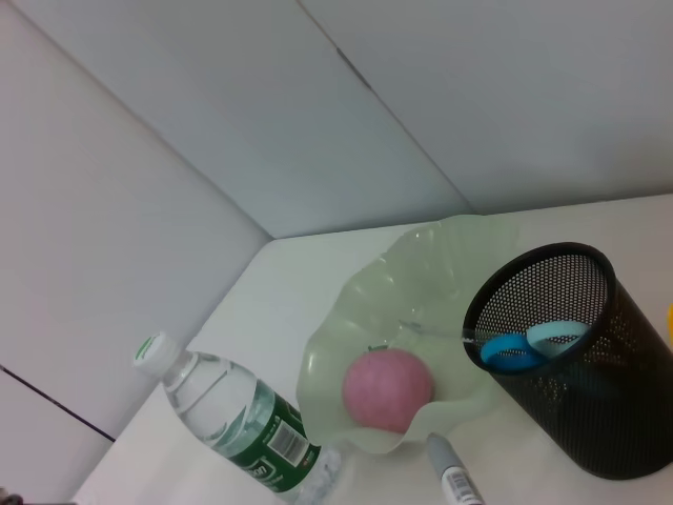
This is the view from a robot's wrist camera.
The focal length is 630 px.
straight-line distance the spot at 283,187 to the spot at 219,51 (cm): 21
farther item, the spot at 221,354 vs the spot at 550,163: spot at 221,354
the spot at 288,245/the spot at 279,318 closer to camera: spot at 279,318
camera-to-spot at 283,187 distance (cm): 81
straight-line distance the spot at 550,163 to the spot at 110,139 (cm): 58
the spot at 110,139 or the spot at 219,51 nearer camera: spot at 219,51
Euclidean the spot at 288,245–the spot at 279,318 (cm): 16
